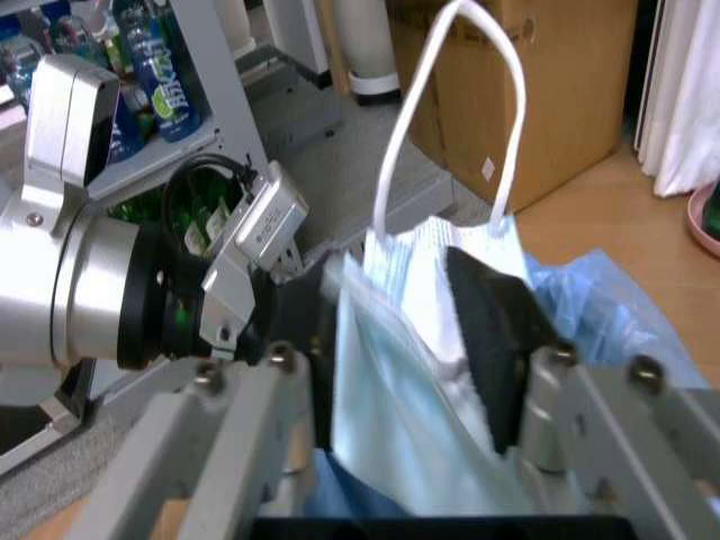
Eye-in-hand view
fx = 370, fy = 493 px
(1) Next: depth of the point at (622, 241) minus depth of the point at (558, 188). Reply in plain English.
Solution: -15.6 cm.
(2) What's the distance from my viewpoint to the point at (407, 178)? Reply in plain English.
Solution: I'd estimate 109.6 cm.
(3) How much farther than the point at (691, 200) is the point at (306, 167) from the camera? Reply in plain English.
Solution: The point at (306, 167) is 61.2 cm farther back.
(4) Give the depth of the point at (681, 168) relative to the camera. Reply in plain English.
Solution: It's 73.0 cm away.
